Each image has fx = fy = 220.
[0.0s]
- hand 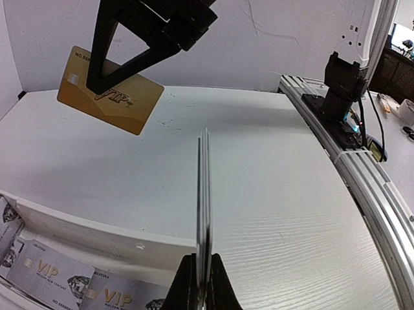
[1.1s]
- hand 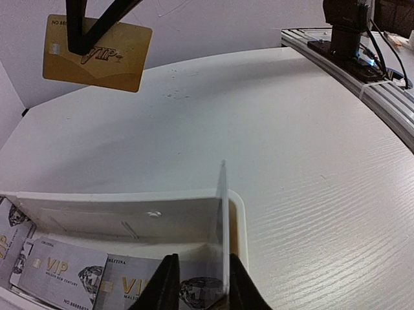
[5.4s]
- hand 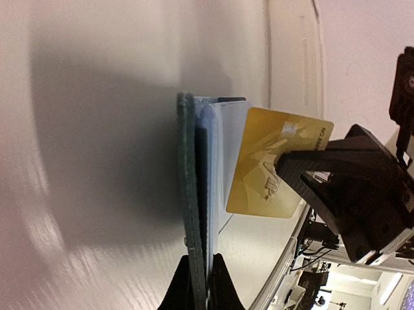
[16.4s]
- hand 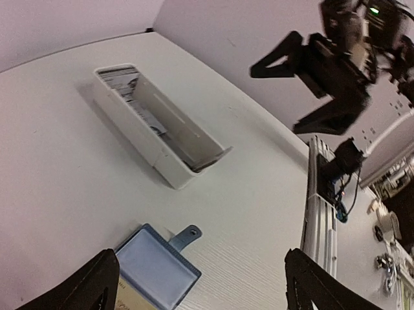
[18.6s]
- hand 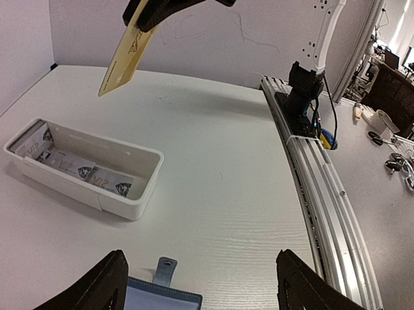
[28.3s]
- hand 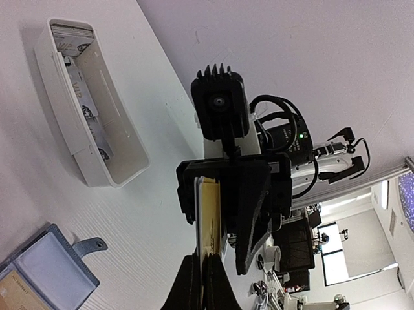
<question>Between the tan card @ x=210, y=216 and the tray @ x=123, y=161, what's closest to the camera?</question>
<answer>tan card</answer>
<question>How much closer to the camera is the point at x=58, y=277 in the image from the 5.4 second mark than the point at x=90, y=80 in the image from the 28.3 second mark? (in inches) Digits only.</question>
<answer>9.8</answer>
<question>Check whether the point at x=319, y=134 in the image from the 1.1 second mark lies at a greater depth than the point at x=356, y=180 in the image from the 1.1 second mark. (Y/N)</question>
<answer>Y</answer>
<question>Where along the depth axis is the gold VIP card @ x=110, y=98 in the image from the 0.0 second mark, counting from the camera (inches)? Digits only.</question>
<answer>6.8</answer>
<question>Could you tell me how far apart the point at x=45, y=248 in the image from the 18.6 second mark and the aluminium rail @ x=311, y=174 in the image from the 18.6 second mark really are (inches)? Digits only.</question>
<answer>19.2</answer>
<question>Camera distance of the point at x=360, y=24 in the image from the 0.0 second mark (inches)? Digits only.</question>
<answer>10.8</answer>
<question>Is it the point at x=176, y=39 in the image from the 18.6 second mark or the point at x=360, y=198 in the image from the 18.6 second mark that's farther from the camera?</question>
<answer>point at x=176, y=39 in the image from the 18.6 second mark</answer>
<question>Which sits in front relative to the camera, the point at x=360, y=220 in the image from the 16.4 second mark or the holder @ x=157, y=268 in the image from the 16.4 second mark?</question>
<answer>holder @ x=157, y=268 in the image from the 16.4 second mark</answer>
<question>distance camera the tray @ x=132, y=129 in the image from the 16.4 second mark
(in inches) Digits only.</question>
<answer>13.5</answer>
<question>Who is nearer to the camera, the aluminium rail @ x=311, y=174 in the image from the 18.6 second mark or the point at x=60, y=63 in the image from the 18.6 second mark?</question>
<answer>aluminium rail @ x=311, y=174 in the image from the 18.6 second mark</answer>
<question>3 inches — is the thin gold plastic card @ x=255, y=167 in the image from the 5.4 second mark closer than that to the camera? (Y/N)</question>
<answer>N</answer>
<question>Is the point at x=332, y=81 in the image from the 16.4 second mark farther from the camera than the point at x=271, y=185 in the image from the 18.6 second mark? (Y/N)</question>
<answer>N</answer>
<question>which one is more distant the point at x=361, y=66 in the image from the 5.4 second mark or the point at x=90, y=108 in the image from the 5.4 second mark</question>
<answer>point at x=361, y=66 in the image from the 5.4 second mark</answer>
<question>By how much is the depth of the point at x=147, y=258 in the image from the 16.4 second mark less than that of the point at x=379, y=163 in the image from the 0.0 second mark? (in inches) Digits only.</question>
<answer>3.7</answer>
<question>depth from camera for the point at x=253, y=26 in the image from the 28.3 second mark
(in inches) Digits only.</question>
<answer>23.3</answer>
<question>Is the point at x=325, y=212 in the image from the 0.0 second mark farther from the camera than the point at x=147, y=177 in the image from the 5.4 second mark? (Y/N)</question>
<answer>Y</answer>
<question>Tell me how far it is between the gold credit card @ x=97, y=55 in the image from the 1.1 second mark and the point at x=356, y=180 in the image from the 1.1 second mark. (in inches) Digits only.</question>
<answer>10.4</answer>
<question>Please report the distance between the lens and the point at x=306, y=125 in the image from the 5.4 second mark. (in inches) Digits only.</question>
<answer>4.8</answer>
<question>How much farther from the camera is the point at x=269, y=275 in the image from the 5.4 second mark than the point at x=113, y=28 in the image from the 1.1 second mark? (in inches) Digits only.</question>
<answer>10.4</answer>
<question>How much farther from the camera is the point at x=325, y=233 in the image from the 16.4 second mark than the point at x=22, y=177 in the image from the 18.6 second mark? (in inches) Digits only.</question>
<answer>5.7</answer>
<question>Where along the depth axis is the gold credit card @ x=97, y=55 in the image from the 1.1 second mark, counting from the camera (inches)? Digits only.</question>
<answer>5.7</answer>
